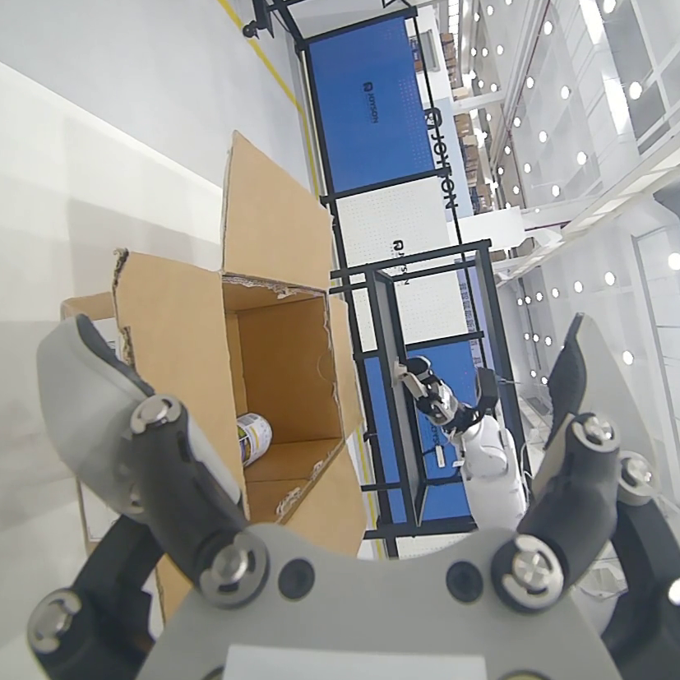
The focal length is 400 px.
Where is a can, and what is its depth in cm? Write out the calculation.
Position in the image: (253, 429)
Edge pixels: (252, 413), (258, 458)
Size in the image = √((258 - 252)² + (458 - 413)²) = 45 px
Physical size ≈ 5.9 cm
Distance from the camera = focal length × physical size / size in the image = 400 × 5.9 / 45 = 52.4 cm
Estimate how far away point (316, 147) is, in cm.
354.4
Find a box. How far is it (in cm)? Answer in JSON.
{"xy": [253, 335], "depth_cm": 62.6}
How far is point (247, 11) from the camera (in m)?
2.565
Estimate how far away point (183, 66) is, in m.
1.754
